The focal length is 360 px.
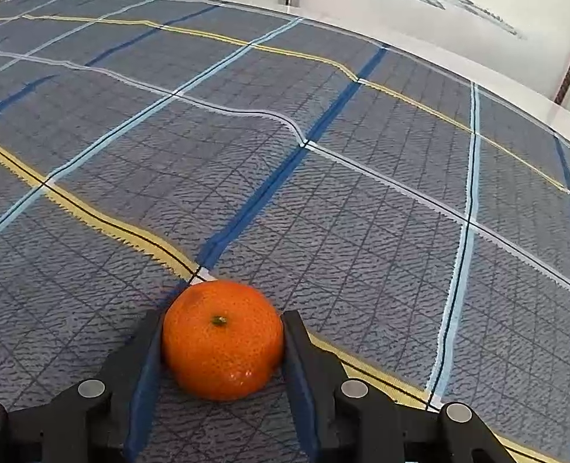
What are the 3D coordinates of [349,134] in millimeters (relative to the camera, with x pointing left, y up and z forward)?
(-41, 58, 213)

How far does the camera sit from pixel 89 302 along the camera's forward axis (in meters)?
0.120

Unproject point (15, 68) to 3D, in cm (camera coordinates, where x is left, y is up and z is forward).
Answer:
(24.4, 15.5, 23.9)

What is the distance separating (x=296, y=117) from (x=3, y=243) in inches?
7.06

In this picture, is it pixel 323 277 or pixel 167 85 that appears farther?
pixel 167 85

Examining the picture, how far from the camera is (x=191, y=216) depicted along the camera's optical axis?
15.3cm

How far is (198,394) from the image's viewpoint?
9.5 cm

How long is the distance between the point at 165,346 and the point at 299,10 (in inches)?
16.86

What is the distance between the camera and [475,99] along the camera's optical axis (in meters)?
0.294

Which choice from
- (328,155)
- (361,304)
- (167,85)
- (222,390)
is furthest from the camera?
(167,85)

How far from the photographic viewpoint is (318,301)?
0.136 metres

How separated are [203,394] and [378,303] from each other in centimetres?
7.8

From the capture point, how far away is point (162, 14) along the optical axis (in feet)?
1.114

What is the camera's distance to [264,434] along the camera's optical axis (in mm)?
101

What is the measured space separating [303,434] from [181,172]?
0.439 ft

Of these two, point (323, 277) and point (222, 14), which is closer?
point (323, 277)

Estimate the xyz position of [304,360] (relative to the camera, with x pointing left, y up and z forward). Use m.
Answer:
(-0.006, -0.034, 0.092)

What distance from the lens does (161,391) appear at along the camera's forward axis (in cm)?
10.4

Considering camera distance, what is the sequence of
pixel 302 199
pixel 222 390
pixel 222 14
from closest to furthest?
pixel 222 390
pixel 302 199
pixel 222 14

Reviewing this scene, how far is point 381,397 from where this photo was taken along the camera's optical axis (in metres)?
0.077

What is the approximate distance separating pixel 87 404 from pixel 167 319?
0.039 meters

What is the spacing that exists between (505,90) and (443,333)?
0.352 metres

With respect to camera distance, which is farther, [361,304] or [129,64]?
[129,64]
